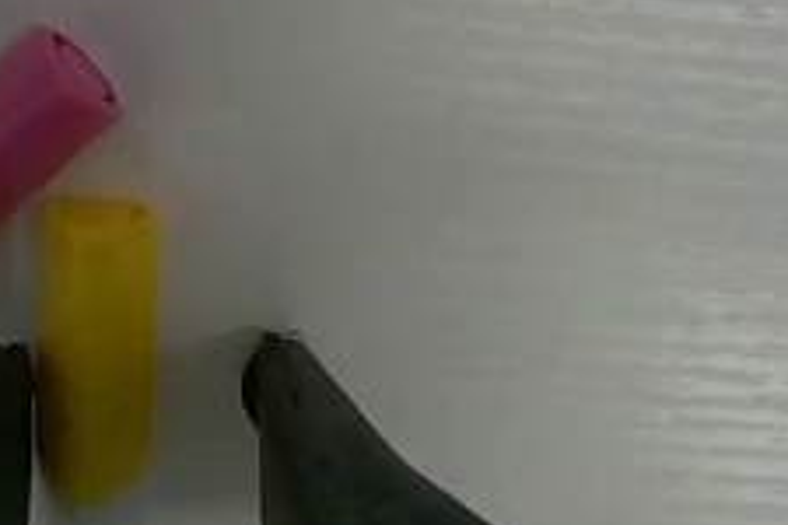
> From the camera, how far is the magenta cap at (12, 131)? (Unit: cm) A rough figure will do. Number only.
14
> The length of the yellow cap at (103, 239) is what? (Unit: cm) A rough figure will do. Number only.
3
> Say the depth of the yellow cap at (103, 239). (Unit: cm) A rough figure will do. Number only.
14
